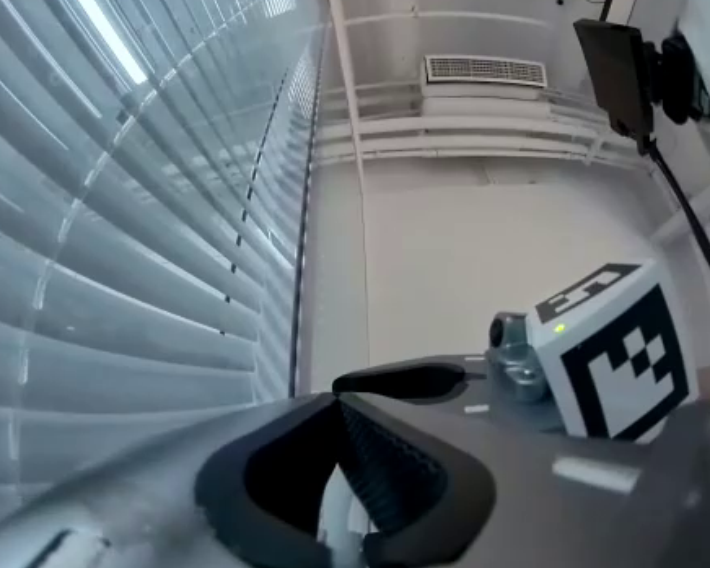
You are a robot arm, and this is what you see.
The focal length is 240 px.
How far from the camera would you say the surface at (362, 139) is? Roughly is fine. Answer in a sentence.
Answer: Its depth is about 1.4m.
How much distance lies between the surface at (398, 274) and the surface at (479, 264), point to point? Roughly is fine. Tell me briefly.
Answer: Just about 0.6m.
What is the true 3D distance from the surface at (543, 152) to the surface at (504, 297)? Roughly is fine. Tell me briefly.
Answer: Looks like 1.3m.
Estimate the distance from the camera to the surface at (543, 152). Roughly is fine. Tell me briefly.
Answer: Close to 1.6m.
is the camera less than 0.1m away from the surface at (269, 314)
True or false?
Answer: false
Judge whether the surface at (466, 93) lies more than 0.5m away from the camera. True or false?
Answer: true
